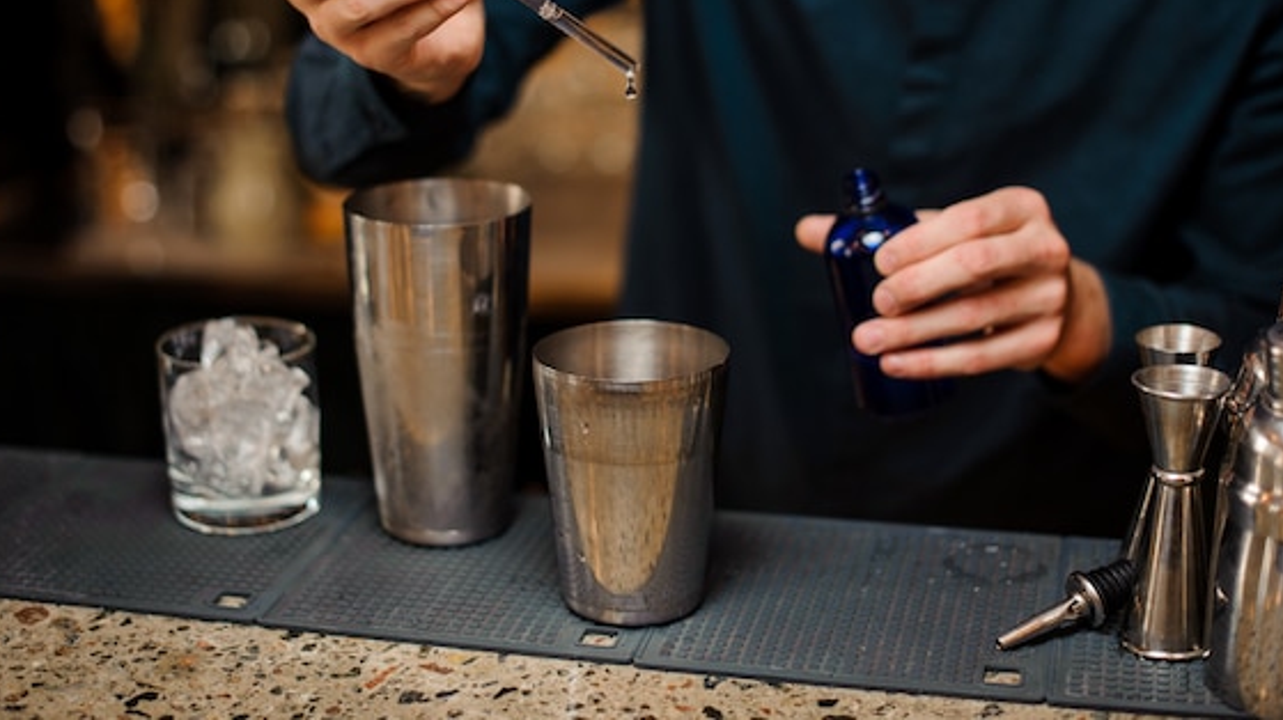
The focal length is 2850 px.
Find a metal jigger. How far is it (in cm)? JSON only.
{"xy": [1173, 512], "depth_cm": 121.5}
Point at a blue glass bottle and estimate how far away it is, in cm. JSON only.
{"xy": [861, 285], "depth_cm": 136.7}
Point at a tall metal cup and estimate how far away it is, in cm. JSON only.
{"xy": [441, 349], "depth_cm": 130.0}
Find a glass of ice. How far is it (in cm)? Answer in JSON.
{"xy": [242, 423], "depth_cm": 133.4}
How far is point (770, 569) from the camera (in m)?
1.302
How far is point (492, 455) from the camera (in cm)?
133.1
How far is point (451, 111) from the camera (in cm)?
151.6
